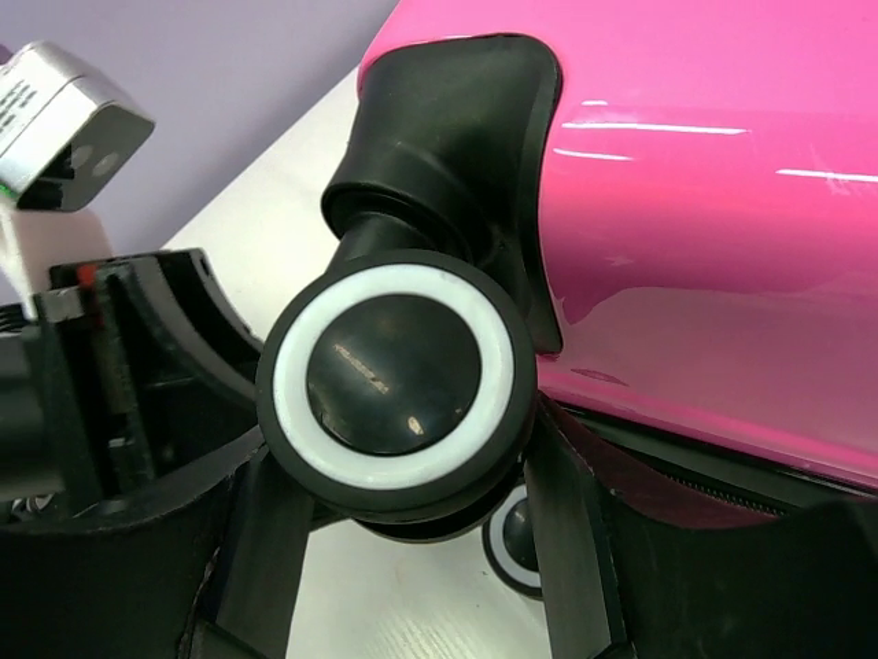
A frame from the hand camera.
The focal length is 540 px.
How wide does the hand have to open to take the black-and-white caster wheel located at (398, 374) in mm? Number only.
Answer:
53
